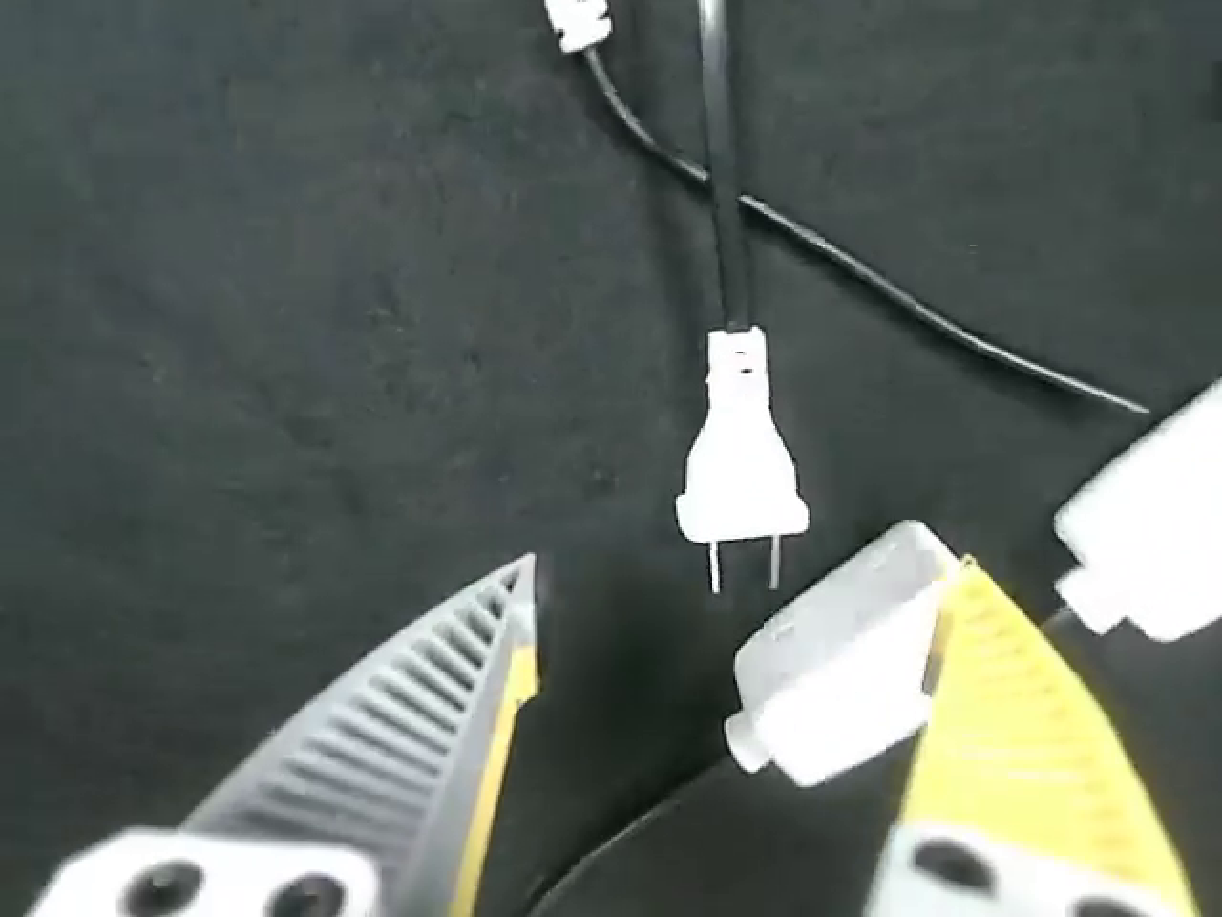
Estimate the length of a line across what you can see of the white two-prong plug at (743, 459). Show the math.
Physical size ≈ 1.9 cm
Edges: (686, 474), (788, 449)
Size in pixels = √((788 − 686)² + (474 − 449)²) = 105 px
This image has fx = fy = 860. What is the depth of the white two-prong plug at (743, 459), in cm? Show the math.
Depth = focal length × physical size ÷ size in pixels = 860 × 1.9 ÷ 105 = 15.6 cm
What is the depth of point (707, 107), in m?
0.148
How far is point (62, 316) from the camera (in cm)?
15.8
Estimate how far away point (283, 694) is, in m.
0.175
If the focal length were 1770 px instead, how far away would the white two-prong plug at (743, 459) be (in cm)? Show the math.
Depth = focal length × physical size ÷ size in pixels = 1770 × 1.9 ÷ 105 = 32.0 cm
